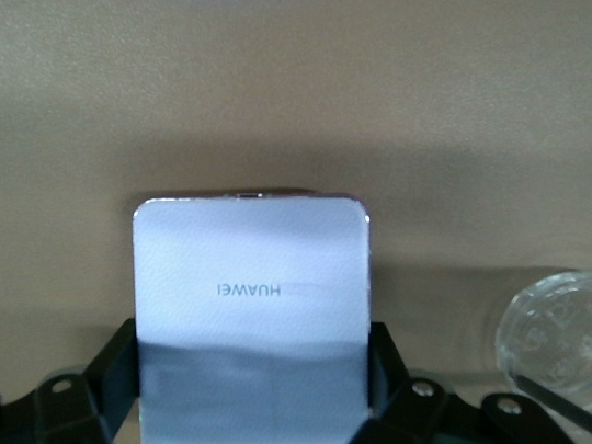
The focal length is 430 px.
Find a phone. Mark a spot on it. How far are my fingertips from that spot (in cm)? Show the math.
Where the fingertips would meet: pixel (259, 337), depth ≈ 16.4 cm
Phone: pixel (252, 284), depth ≈ 13.6 cm
Forward = object depth − fingertip depth = 13.6 − 16.4 = -2.8 cm
Right of the fingertips ≈ 0.0 cm
Down from the fingertips ≈ -2.7 cm
Total distance = √(forward² + right² + down²) = √((-2.8)² + 0.0² + (-2.7)²) = 3.9 cm
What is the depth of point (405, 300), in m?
0.163
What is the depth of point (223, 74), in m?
0.144
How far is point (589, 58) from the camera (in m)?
0.158
